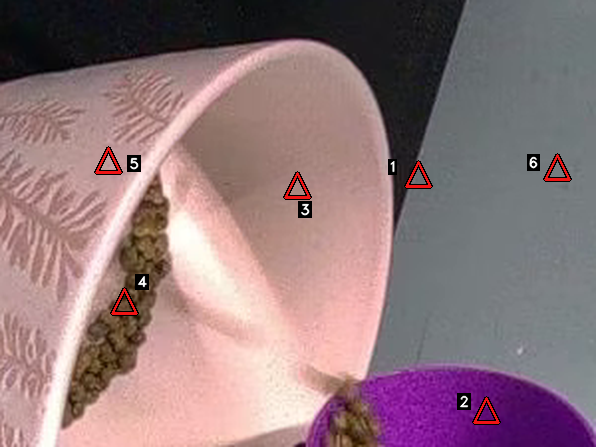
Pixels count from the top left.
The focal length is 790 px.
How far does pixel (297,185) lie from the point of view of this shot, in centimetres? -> 22 centimeters
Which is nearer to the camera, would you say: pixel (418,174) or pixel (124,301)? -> Pixel (124,301)
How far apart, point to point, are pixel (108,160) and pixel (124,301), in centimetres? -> 10 centimeters
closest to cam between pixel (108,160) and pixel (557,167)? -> Pixel (108,160)
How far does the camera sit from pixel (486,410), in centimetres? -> 16 centimeters
